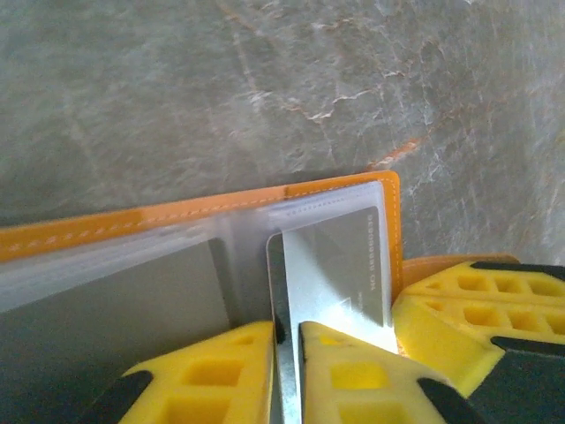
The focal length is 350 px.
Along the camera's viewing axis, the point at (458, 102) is 18 cm out.
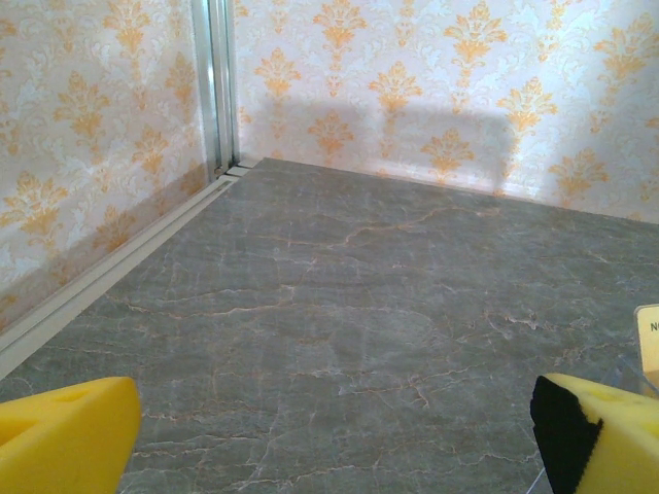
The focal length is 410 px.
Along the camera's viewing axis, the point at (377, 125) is 48 cm out.
